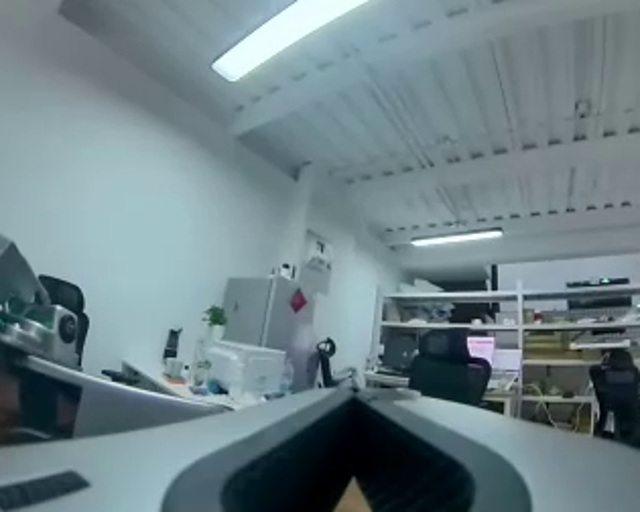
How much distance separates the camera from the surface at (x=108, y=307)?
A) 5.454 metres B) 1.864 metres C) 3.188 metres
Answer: B
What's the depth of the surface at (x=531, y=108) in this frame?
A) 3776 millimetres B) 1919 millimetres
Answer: B
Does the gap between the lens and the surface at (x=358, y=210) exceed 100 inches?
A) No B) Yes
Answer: B
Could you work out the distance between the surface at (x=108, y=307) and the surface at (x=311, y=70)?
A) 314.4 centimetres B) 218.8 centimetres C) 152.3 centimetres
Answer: B
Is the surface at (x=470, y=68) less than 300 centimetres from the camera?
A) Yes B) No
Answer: A
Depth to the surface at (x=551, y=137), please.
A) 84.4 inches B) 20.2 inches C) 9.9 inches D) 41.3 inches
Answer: A
